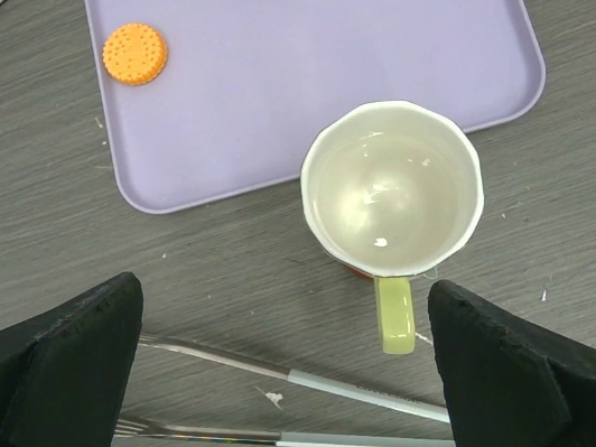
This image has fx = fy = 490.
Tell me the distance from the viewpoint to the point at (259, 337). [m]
0.334
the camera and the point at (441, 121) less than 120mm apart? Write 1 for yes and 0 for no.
0
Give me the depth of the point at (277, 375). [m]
0.305
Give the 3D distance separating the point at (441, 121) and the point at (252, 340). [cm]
19.5
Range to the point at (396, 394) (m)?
0.317
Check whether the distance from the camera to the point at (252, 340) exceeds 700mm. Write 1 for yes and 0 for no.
0
